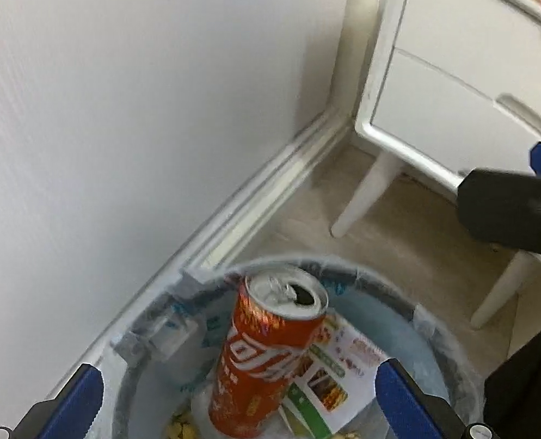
Q: Looking at this photo, what's the depth of the red soda can seen at (269, 360)? Give it in millimeters.
A: About 202 millimeters.
Q: Does the gap between the lens and the surface at (30, 373) exceed 600 millimeters?
A: No
Q: Range to the surface at (373, 308)? Give it in millimeters.
A: I'd say 253 millimeters.
Q: How far away does the surface at (282, 301) sit from the point where this was shot? Give it in millimeters.
A: About 206 millimeters from the camera.
